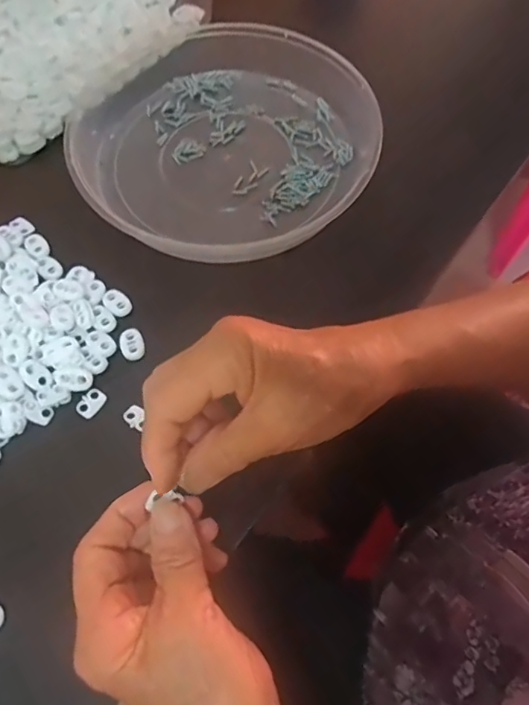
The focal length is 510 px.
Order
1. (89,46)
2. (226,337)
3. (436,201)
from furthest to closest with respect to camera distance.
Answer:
(436,201), (89,46), (226,337)

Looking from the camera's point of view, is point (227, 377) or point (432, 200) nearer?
point (227, 377)

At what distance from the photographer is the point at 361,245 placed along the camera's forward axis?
43.8 centimetres

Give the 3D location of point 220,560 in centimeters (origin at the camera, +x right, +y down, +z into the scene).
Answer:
(-2.2, 10.7, 26.4)

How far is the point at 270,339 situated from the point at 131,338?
157 millimetres

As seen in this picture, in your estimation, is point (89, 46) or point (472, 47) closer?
point (89, 46)

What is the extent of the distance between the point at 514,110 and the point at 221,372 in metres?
0.868

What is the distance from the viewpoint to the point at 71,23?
0.465 m

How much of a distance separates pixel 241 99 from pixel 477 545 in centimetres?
40.3

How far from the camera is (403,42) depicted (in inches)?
33.22

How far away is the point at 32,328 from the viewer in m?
0.336

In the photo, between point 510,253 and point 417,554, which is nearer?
point 417,554

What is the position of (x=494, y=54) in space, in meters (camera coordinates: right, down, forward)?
(0.355, -0.459, 0.792)

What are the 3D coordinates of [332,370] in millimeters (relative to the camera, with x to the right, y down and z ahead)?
(29, 8, 220)

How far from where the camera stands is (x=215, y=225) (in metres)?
0.398

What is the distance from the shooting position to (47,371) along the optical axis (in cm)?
33.2

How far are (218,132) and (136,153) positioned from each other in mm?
71

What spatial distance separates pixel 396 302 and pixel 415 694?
28.5cm

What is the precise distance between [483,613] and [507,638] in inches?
0.68

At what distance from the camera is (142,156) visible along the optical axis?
0.425 meters

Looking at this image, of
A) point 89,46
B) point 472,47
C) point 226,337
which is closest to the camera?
point 226,337

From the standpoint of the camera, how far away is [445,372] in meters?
0.245

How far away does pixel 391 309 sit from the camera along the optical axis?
0.447 meters
